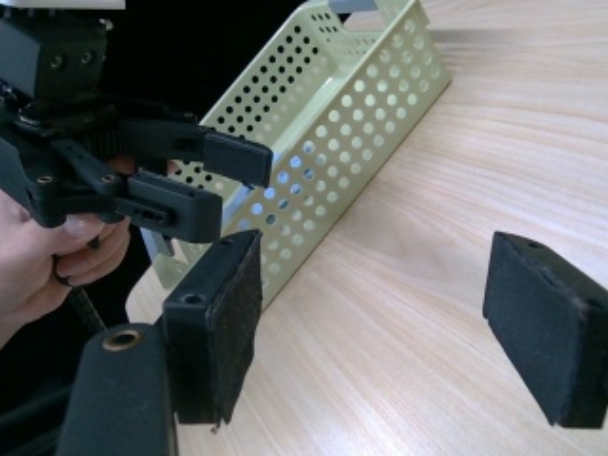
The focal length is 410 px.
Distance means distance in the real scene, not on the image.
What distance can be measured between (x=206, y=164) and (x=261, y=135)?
10.21 inches

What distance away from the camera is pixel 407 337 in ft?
0.818

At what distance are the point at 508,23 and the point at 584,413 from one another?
0.373 meters

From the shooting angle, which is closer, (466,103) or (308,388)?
(308,388)

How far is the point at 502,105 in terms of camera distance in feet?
0.974

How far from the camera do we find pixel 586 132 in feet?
0.787

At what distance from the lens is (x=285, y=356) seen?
1.018 feet

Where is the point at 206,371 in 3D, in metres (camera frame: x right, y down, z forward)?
(-0.017, 0.025, 0.073)

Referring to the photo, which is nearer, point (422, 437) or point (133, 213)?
point (133, 213)

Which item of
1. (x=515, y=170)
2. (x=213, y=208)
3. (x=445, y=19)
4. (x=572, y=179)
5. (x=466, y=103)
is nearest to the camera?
(x=213, y=208)

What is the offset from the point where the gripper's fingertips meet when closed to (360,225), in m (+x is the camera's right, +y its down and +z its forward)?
(0.029, -0.009, 0.220)

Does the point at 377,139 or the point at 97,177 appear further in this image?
the point at 377,139

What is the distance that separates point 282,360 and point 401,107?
0.222 metres

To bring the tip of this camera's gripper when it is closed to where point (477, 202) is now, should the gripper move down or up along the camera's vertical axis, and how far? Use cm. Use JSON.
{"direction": "up", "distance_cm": 2.4}

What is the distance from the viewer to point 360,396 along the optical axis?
250 mm

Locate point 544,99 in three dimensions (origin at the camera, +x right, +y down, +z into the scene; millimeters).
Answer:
(167, -89, 274)

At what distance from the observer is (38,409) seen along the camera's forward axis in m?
0.433

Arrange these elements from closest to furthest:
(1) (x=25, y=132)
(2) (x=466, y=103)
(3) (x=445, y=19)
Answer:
1. (1) (x=25, y=132)
2. (2) (x=466, y=103)
3. (3) (x=445, y=19)

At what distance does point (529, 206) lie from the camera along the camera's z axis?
0.240 metres

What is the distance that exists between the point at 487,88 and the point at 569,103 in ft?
0.235

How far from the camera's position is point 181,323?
71mm

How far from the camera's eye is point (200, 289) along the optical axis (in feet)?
0.248

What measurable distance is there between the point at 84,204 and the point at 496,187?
235 millimetres

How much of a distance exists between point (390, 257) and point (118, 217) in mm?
176

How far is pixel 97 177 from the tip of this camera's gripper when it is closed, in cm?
13.3

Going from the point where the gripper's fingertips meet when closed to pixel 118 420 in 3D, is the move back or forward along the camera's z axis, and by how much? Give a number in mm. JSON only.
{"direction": "back", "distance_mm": 57}

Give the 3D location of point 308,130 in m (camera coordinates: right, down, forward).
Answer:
(0.004, -0.070, 0.298)
